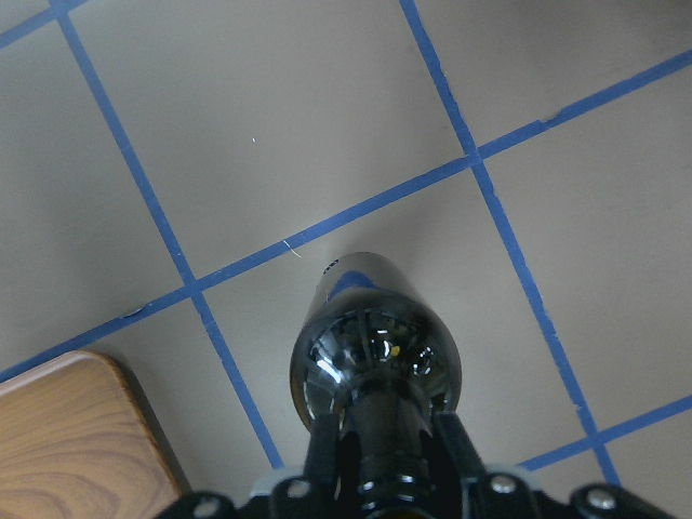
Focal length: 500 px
The surface at <155, 138> has a depth from the camera of 388 millimetres.
The distance between the lens and the surface at <315, 136> is 379 millimetres.
Along the camera's viewing axis, the surface at <88, 213> is 398 millimetres out.
The distance from the camera to the surface at <441, 170> is 375 millimetres.
In the real scene, the surface at <85, 481> and the surface at <441, 170> are separated by 390 millimetres, point to point.
The distance from the camera to the surface at <85, 481> is 419 millimetres.
Along the camera's viewing axis, the surface at <306, 298> is 393 millimetres out.
The scene depth at the surface at <53, 184> is 398 millimetres.
